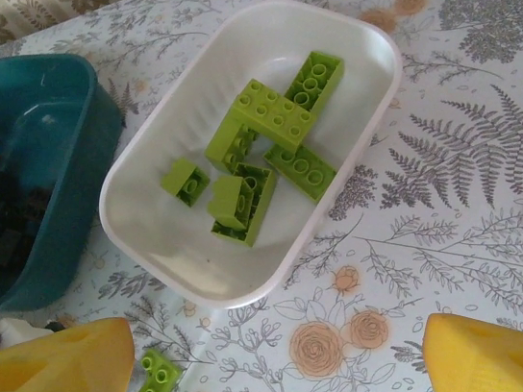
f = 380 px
Along its longest axis, how long is the white rounded-rectangle plastic bin at [265, 41]? I need it in metres.
~0.245 meters.
Which is nearest the camera out of the teal bin at [43, 125] and the white rounded-rectangle plastic bin at [265, 41]?
The white rounded-rectangle plastic bin.
